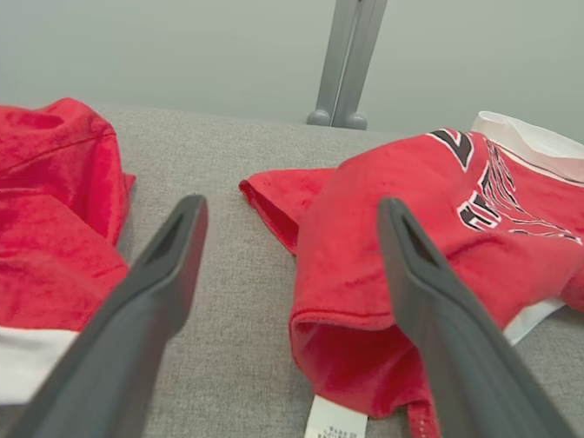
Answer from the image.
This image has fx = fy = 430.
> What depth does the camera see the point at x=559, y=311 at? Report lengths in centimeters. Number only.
26.7
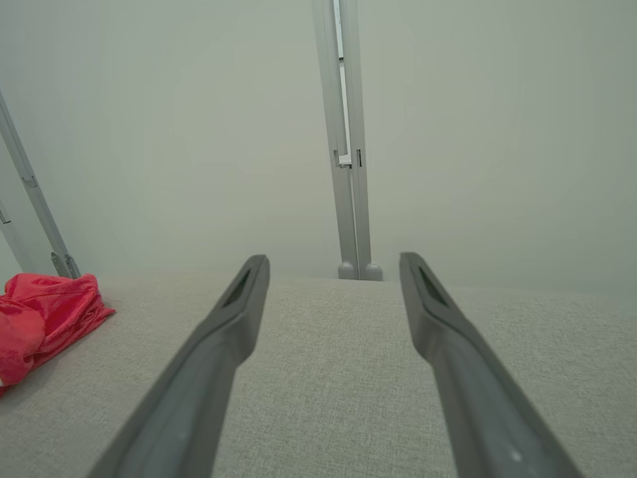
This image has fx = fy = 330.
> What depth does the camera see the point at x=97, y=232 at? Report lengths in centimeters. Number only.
102.3
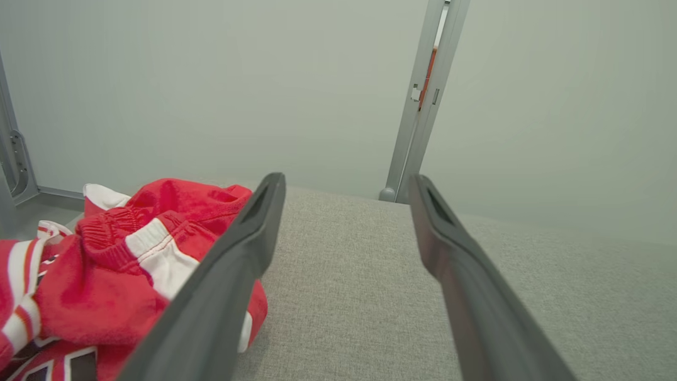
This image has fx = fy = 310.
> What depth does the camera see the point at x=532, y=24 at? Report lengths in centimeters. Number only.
58.5
